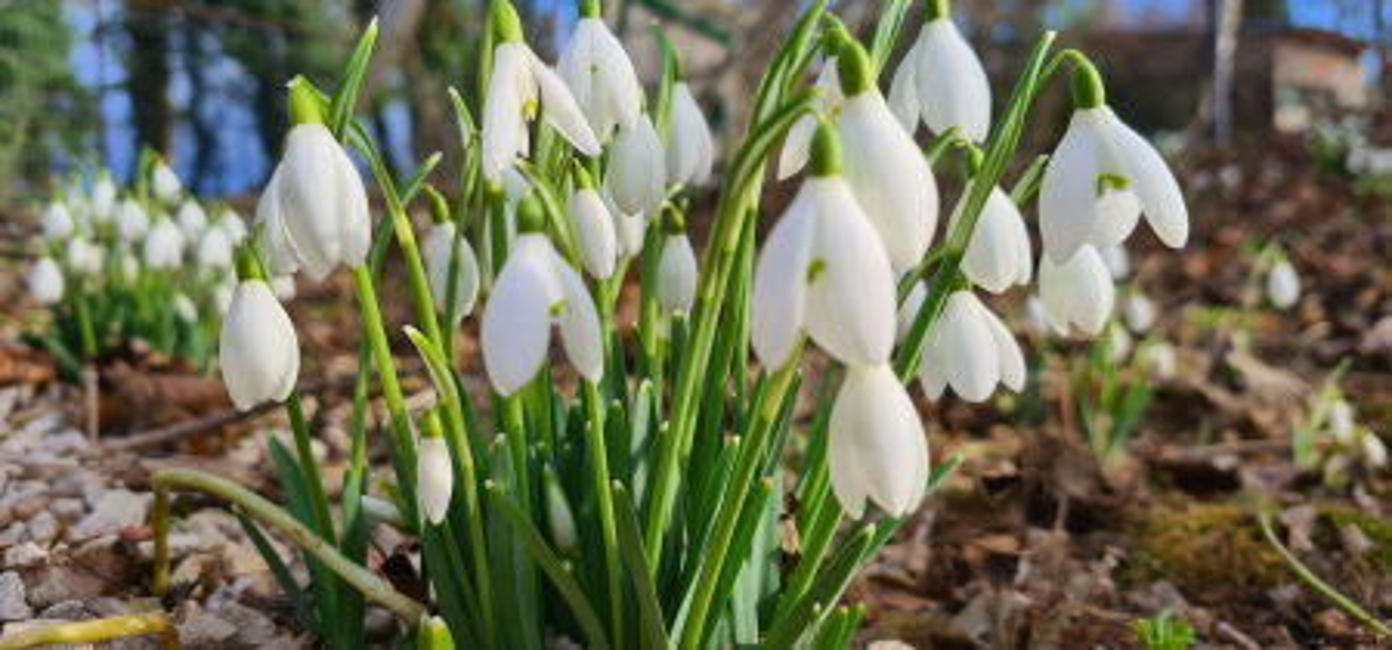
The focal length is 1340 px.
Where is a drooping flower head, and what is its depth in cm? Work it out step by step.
Position in the image: (883, 165)
Edge pixels: (842, 44), (917, 264)
Size in pixels = √((917 − 842)² + (264 − 44)²) = 232 px
Physical size ≈ 3.3 cm
Distance from the camera = focal length × physical size / size in pixels = 1340 × 3.3 / 232 = 19.1 cm
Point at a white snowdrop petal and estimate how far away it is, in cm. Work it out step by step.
Position in the image: (784, 283)
Edge pixels: (765, 366), (802, 187)
Size in pixels = √((802 − 765)² + (366 − 187)²) = 183 px
Physical size ≈ 2.5 cm
Distance from the camera = focal length × physical size / size in pixels = 1340 × 2.5 / 183 = 18.3 cm
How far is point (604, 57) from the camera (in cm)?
25.3
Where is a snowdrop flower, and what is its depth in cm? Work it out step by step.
Position in the image: (824, 273)
Edge pixels: (824, 128), (824, 348)
Size in pixels = 348 − 128 = 220 px
Physical size ≈ 3.0 cm
Distance from the camera = focal length × physical size / size in pixels = 1340 × 3.0 / 220 = 18.3 cm
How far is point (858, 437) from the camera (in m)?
0.20
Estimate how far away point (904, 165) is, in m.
0.19
